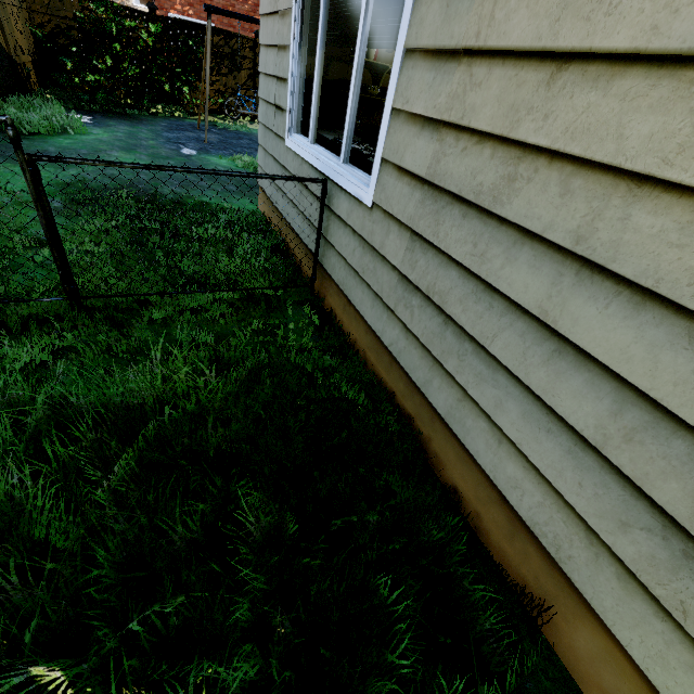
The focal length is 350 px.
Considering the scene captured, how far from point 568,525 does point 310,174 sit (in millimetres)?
3087

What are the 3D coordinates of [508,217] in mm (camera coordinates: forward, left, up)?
(1341, -622, 501)

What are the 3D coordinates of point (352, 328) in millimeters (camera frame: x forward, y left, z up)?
(2760, -47, 151)

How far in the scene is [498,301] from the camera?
4.75 feet

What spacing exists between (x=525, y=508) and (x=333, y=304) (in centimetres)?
211

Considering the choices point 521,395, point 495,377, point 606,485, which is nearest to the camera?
point 606,485

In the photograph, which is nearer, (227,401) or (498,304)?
(498,304)

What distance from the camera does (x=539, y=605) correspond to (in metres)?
1.38

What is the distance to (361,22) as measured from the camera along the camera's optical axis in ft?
7.04

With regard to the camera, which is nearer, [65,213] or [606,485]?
[606,485]

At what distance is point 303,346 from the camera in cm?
270

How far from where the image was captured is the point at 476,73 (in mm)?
1404

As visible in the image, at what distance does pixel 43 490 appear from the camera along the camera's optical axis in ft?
4.71

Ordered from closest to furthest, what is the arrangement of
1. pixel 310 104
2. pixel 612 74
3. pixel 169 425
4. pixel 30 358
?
1. pixel 612 74
2. pixel 169 425
3. pixel 30 358
4. pixel 310 104

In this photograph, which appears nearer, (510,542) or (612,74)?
(612,74)

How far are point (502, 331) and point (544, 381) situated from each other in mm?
259

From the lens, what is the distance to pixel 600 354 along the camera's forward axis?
1102mm

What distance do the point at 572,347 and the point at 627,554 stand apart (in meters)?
0.67

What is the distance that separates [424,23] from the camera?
1622 mm

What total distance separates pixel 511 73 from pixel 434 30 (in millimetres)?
563

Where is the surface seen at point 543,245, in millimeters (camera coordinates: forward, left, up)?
(1241, -704, 363)

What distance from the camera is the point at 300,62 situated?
315 centimetres

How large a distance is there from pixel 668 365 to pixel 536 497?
71cm
